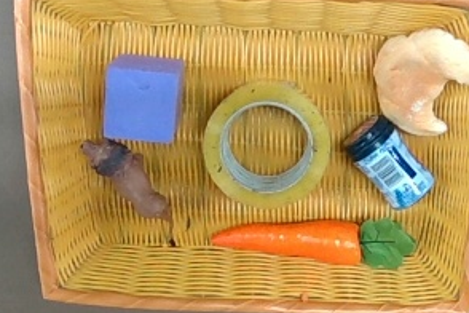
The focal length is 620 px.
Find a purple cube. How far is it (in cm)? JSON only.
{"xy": [141, 83], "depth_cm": 52.0}
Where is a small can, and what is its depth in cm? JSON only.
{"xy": [375, 147], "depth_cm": 54.5}
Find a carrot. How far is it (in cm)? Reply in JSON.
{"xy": [323, 240], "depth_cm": 57.7}
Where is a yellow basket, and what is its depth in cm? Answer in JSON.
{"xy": [311, 37], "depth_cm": 56.3}
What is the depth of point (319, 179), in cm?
55.2
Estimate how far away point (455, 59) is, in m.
0.50
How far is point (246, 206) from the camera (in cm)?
60.2
